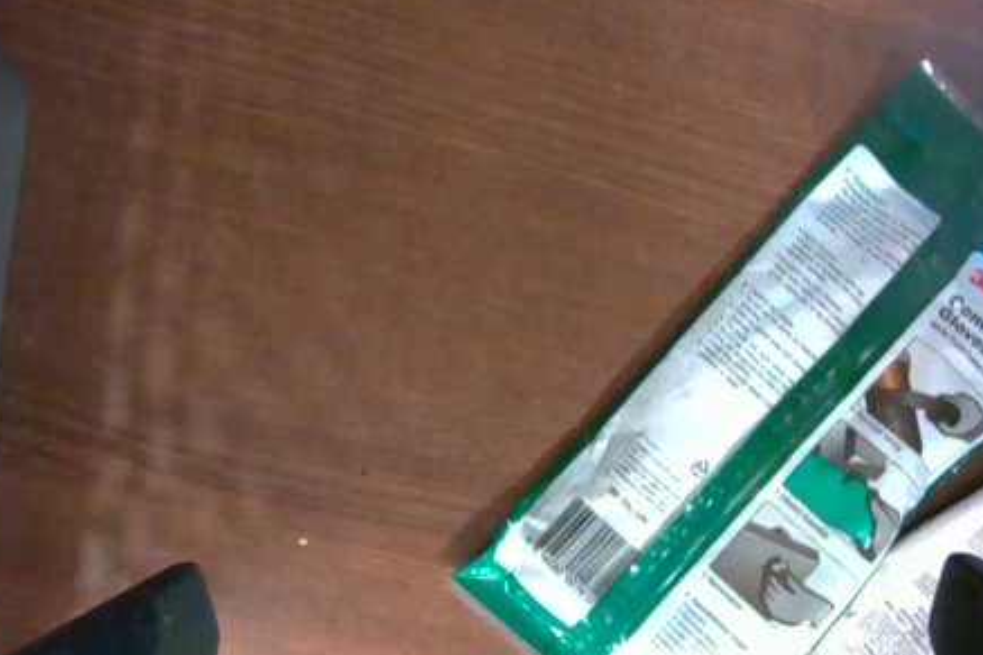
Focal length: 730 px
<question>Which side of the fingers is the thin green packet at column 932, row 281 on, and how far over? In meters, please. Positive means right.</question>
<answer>+0.155</answer>
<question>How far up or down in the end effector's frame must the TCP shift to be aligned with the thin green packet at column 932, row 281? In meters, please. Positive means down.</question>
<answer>+0.044</answer>
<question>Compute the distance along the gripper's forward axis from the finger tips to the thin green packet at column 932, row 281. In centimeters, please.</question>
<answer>22.8</answer>
